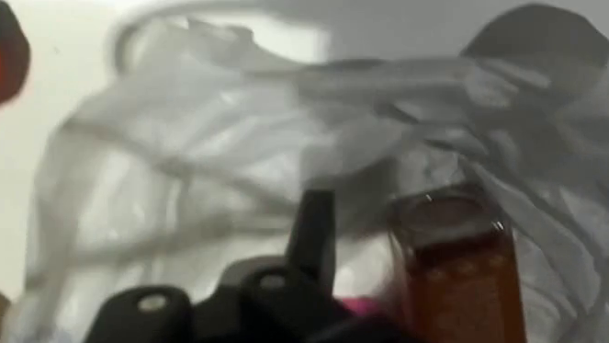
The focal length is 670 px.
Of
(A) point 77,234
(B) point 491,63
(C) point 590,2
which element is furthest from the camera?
(C) point 590,2

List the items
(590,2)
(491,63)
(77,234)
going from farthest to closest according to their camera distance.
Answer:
(590,2) > (77,234) > (491,63)

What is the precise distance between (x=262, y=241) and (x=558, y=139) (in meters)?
0.122

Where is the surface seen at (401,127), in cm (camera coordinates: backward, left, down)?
(-25.3, -3.7, -1.7)

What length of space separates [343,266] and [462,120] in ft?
0.275

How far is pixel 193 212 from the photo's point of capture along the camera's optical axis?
25.8 centimetres

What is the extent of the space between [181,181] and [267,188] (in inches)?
1.30

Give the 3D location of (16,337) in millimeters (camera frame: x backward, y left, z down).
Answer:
(-239, 93, 54)

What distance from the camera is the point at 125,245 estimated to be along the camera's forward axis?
0.243 metres

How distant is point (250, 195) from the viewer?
263 mm

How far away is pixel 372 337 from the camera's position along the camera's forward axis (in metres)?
0.095

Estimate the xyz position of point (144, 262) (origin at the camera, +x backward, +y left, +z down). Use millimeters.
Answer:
(-249, 55, 32)

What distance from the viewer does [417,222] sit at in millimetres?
252

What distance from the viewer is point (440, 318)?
0.254 m

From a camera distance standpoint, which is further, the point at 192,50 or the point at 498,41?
the point at 498,41

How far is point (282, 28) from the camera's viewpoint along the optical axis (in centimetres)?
26.0

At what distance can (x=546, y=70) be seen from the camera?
21.7 centimetres

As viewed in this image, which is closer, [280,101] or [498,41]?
[280,101]

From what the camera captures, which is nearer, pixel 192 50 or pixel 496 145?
pixel 192 50

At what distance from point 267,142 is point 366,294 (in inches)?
3.42

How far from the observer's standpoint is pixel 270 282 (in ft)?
0.385

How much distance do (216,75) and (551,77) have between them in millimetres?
110

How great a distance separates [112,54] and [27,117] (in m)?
0.040
